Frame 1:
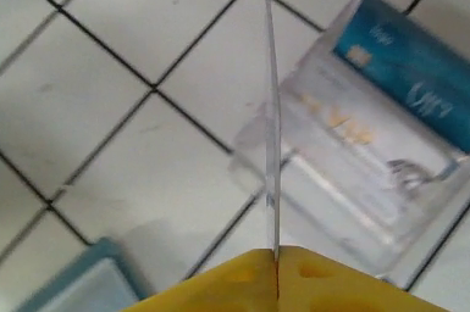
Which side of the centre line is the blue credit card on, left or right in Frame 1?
right
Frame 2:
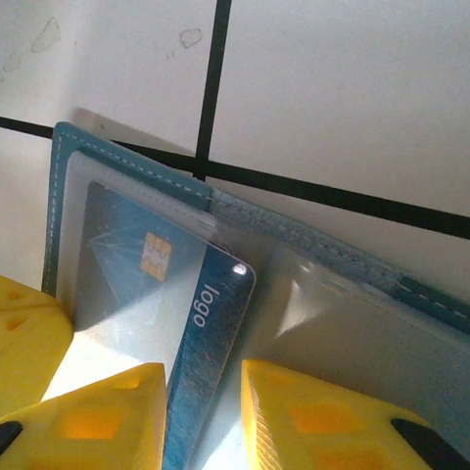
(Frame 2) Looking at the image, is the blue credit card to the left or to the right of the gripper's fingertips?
left
